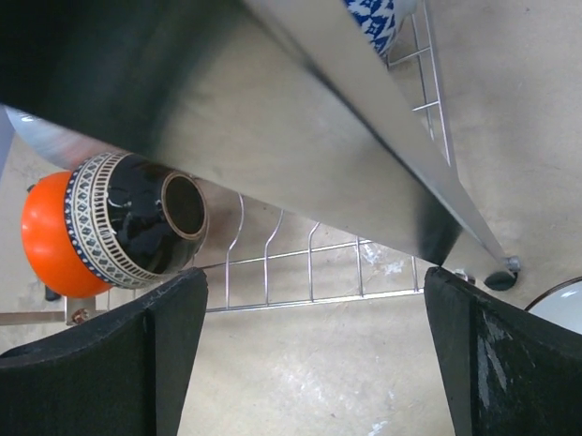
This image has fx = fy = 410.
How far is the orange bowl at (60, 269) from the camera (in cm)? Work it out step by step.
Real size ≈ 9.7 cm
Edges: (37, 183), (77, 296)
Apparent size = √((77 − 37)² + (296 − 183)²) = 120 px
Distance = focal length × real size ÷ apparent size = 410 × 9.7 ÷ 120 = 33.1 cm
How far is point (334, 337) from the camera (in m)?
0.33
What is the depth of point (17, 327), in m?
0.55
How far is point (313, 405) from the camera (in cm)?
33.2
